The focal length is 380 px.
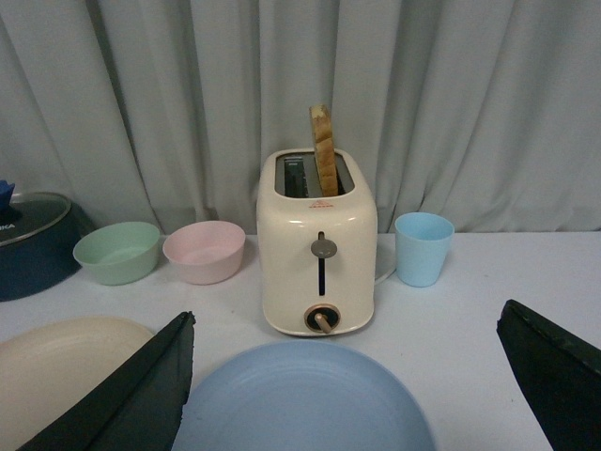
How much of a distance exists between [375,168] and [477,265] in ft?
0.687

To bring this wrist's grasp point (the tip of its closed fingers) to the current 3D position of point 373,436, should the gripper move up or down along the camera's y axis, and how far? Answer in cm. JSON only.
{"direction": "down", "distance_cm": 15.7}

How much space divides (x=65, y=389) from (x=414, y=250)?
16.49 inches

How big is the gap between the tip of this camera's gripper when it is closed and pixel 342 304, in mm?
308

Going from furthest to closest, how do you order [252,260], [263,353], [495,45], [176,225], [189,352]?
[176,225] → [252,260] → [495,45] → [263,353] → [189,352]

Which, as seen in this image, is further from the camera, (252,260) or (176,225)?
(176,225)

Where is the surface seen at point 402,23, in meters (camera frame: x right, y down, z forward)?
(0.123, -0.250, 0.451)

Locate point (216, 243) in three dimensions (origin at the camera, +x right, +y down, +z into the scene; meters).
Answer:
(-0.133, 0.022, 0.589)

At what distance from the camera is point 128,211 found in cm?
60.0

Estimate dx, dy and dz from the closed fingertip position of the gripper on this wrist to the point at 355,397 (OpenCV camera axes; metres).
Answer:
(0.044, 0.138, 0.256)

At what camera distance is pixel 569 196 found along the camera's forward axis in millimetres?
567

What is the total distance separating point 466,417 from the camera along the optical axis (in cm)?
34.7

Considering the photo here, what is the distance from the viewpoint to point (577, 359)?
0.074 m

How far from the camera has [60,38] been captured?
45.0 centimetres

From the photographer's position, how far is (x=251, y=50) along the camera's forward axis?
0.465 metres

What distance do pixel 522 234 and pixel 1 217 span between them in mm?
789

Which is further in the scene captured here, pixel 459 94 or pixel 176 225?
pixel 176 225

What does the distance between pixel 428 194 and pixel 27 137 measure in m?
0.595

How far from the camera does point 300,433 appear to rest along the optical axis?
329 millimetres

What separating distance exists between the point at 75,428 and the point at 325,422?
0.315 m

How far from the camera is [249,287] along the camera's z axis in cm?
51.6

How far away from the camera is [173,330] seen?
88 mm

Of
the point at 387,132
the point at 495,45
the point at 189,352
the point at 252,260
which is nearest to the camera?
the point at 189,352

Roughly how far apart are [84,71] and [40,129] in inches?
4.96

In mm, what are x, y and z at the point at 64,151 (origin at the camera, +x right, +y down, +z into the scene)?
(-340, -113, 533)

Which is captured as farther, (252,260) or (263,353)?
(252,260)

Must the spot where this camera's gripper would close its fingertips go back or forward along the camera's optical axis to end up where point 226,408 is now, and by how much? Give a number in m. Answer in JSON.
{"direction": "forward", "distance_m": 0.249}
